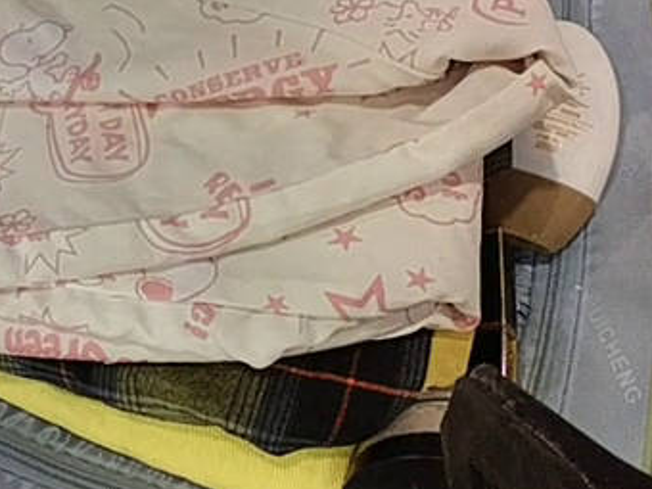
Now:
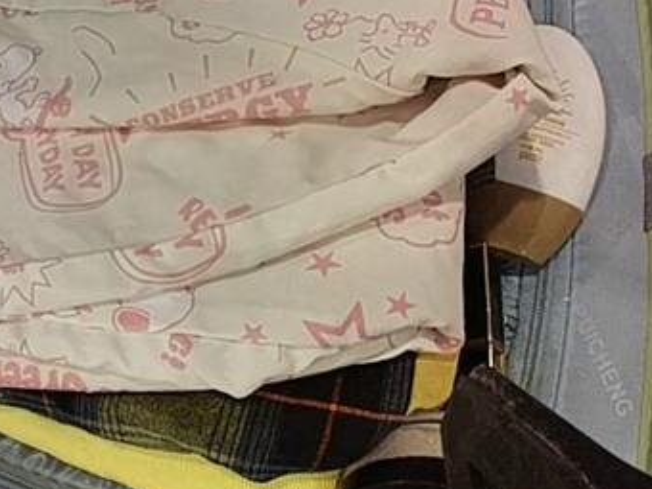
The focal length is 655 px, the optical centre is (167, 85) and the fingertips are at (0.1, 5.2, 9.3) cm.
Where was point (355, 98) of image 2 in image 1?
[379, 80]
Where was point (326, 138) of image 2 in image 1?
[349, 118]
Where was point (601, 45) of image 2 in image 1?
[616, 42]
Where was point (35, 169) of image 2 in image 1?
[62, 141]
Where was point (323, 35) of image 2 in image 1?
[348, 18]
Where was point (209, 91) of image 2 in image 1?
[237, 69]
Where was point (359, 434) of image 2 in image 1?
[375, 409]
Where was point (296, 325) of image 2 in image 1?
[317, 296]
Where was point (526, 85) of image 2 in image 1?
[544, 70]
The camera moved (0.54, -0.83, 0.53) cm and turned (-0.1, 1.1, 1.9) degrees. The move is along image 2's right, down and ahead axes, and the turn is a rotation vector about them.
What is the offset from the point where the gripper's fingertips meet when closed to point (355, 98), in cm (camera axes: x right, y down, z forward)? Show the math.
Match in image 1: (379, 80)
Lens distortion: small
Corrected for the turn = (379, 80) rotated by (0.1, -1.1, -1.9) degrees = (365, 72)
Parallax in y = 72 - 98 = -26 px
Pixels from centre = 72 - 85 = -13 px
Depth = (focal length × move down - pixels from centre × move ahead) / parallax = (655 × (-0.83) - (-13) × 0.53) / (-26) = (-543.65 - (-6.89)) / (-26) = -536.76 / (-26) = 20.6 cm
Right of the camera ≈ 6.1 cm
Down from the camera ≈ 0.4 cm
From the fingertips = (right, down, depth) - fingertips = (6.1, 0.4, 20.6) - (0.1, 5.2, 9.3) = (6.0, -4.8, 11.3) cm
Would closing now pinch that exact spot? no
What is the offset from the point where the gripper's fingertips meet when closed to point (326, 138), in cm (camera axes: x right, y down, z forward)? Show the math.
Match in image 1: (349, 118)
Lens distortion: small
Corrected for the turn = (349, 118) rotated by (0.1, -1.1, -1.9) degrees = (336, 111)
Parallax in y = 111 - 138 = -27 px
Pixels from centre = 111 - 85 = 26 px
Depth = (focal length × move down - pixels from centre × move ahead) / parallax = (655 × (-0.83) - 26 × 0.53) / (-27) = (-543.65 - 13.78) / (-27) = -557.43 / (-27) = 20.6 cm
Right of the camera = (x - centre x) × depth / focal length = (326 - 167) × 20.6 / 655 = 5.0 cm
Down from the camera = (y - centre y) × depth / focal length = (138 - 85) × 20.6 / 655 = 1.7 cm
From the fingertips = (right, down, depth) - fingertips = (5.0, 1.7, 20.6) - (0.1, 5.2, 9.3) = (4.9, -3.5, 11.3) cm
Would closing now pinch that exact spot? no
